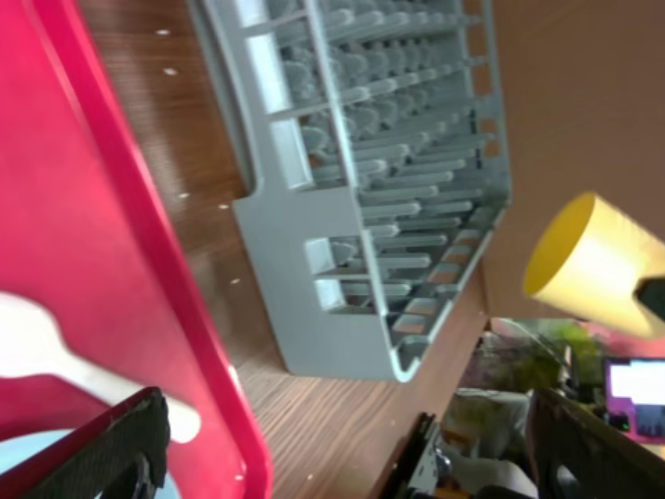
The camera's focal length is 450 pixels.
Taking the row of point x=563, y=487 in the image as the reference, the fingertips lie above it.
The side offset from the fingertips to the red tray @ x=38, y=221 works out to 0.15 m left.
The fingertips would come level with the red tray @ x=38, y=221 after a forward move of 0.13 m.
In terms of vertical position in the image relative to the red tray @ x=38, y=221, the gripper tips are further down.
